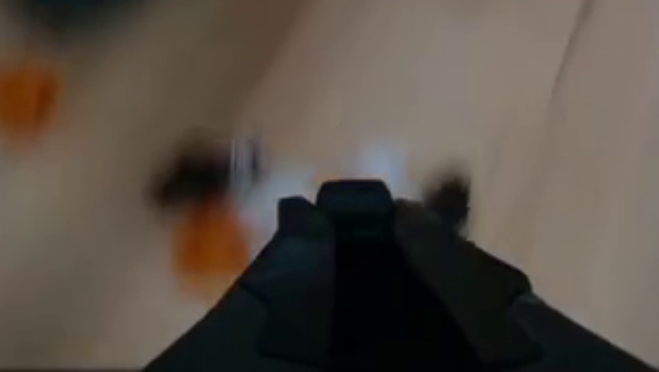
Question: I want to know how far the surface at (x=596, y=341) is from the camera. Answer in inches. Roughly is fine.
Answer: 3 inches

Question: Depth of the surface at (x=176, y=195) from the viewer in inches? Roughly is fine.
Answer: 9 inches

Question: How much distance separates the camera from the surface at (x=617, y=77) in inches? Roughly is fine.
Answer: 13 inches

Question: How far into the scene is the surface at (x=438, y=210), counting from the camera in inches? Roughly is fine.
Answer: 10 inches

Question: camera to the surface at (x=410, y=121) distance pls
Answer in inches. Roughly is fine.
Answer: 11 inches

Question: Compute the depth of the surface at (x=539, y=75) in camera coordinates. Answer in inches. Roughly is fine.
Answer: 12 inches

Question: Please give distance of the surface at (x=596, y=341) from the surface at (x=617, y=77). Answer in inches. Roughly is fine.
Answer: 12 inches

